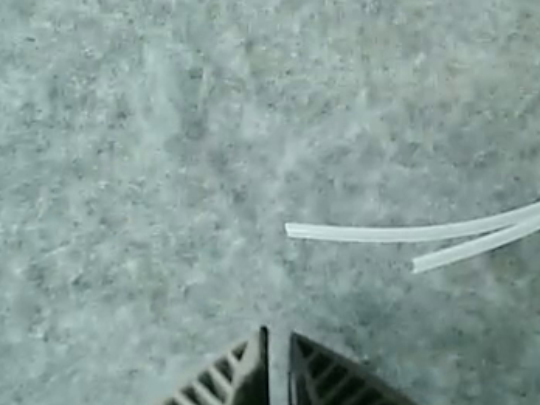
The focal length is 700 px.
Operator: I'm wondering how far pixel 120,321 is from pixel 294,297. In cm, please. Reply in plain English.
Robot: roughly 4.3 centimetres
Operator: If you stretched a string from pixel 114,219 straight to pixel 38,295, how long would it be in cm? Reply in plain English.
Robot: Around 2.7 centimetres.
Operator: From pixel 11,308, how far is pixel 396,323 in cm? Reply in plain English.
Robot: Close to 9.7 centimetres.
